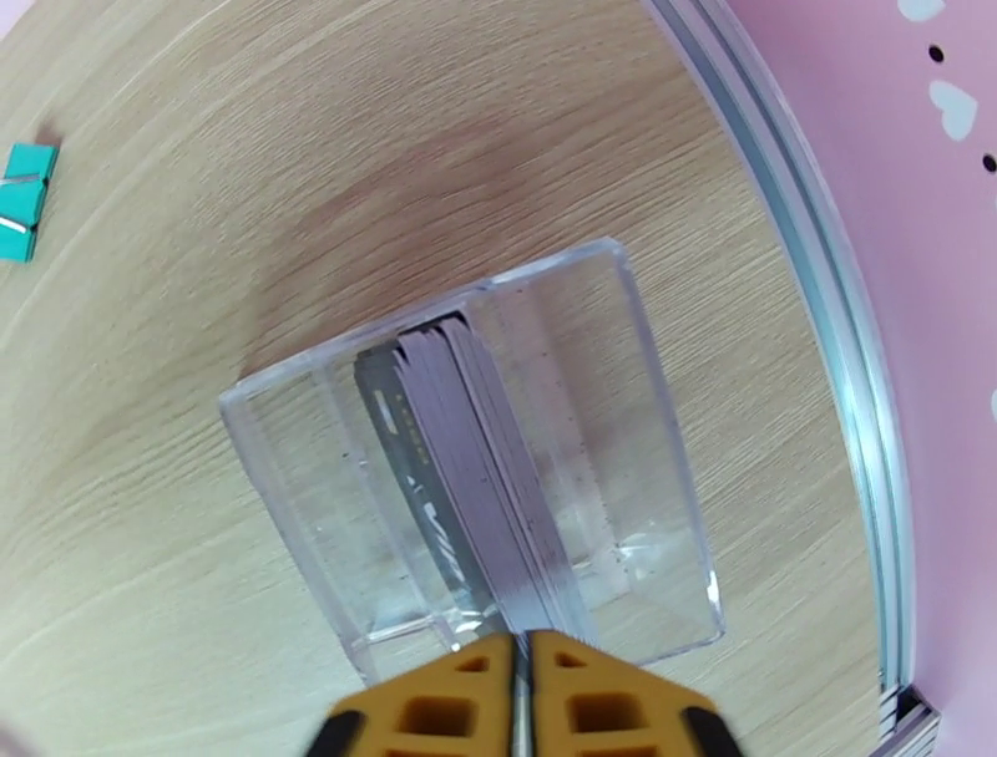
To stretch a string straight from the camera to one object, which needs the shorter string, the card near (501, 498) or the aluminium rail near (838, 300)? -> the card
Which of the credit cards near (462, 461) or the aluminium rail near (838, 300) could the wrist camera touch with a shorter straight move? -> the credit cards
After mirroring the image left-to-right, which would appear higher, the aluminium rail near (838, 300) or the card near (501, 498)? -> the aluminium rail
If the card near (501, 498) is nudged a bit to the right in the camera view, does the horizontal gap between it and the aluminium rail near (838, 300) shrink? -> yes
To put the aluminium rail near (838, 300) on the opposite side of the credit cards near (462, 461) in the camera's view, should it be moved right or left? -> left
